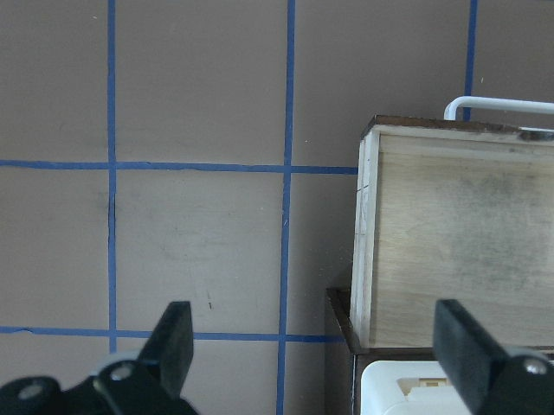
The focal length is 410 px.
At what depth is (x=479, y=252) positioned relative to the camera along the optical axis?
0.439m

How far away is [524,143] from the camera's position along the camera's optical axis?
407mm

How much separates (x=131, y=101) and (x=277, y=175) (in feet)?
0.722

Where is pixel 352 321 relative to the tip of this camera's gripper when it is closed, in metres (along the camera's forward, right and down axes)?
(0.268, 0.061, 0.083)

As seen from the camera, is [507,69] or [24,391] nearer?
[24,391]

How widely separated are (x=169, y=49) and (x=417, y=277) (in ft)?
1.393

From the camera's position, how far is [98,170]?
549 millimetres

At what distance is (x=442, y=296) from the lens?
43.6 centimetres

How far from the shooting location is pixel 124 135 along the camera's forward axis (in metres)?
0.546

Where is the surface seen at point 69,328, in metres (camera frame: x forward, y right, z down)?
(0.565, -0.300, 0.171)

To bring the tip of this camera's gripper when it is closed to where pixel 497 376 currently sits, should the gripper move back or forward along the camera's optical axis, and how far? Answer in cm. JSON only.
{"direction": "back", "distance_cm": 5.7}

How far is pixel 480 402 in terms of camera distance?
0.077 meters

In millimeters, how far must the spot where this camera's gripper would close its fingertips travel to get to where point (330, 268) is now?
407

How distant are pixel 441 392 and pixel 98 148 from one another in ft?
1.621

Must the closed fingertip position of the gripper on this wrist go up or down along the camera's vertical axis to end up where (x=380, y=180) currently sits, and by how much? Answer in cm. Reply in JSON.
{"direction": "up", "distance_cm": 6.7}

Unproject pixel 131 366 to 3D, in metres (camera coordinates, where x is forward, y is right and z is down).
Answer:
(0.101, -0.038, 0.040)

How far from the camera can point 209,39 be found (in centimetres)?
53.7

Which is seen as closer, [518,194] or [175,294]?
[518,194]

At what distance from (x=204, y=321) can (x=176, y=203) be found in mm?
169

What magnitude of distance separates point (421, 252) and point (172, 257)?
32.6 cm

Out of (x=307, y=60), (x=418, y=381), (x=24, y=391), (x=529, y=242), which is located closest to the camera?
(x=24, y=391)

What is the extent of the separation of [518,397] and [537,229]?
0.426m

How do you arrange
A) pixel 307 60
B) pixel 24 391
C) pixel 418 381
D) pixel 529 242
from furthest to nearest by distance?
pixel 307 60
pixel 529 242
pixel 418 381
pixel 24 391

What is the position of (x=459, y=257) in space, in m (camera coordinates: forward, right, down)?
(0.439, 0.190, 0.055)

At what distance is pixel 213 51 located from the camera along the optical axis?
53.8cm

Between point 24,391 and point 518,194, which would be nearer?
point 24,391

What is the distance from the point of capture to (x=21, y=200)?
0.552 meters
